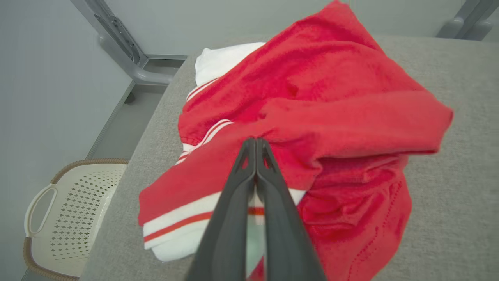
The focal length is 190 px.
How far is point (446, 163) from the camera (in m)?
0.139
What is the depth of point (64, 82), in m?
0.463
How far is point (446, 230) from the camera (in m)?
0.119
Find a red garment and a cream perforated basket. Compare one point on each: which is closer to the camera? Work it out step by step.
Red garment: pixel (317, 95), depth ≈ 16.8 cm
Cream perforated basket: pixel (57, 244), depth ≈ 42.3 cm
Comparison: 16.8 < 42.3
Closer to the camera: red garment
